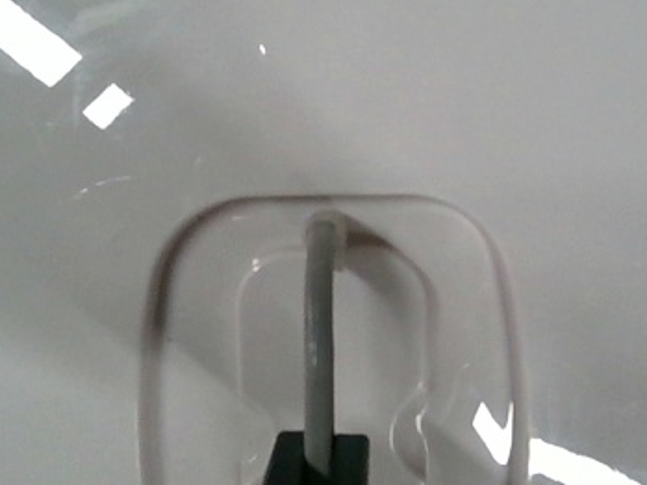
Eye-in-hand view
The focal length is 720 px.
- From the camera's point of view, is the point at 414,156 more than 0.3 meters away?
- nope
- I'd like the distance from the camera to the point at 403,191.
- 0.173 meters
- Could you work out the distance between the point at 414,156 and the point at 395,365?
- 0.053 meters
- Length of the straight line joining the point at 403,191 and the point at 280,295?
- 0.040 meters
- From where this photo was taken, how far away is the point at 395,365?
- 0.181 meters
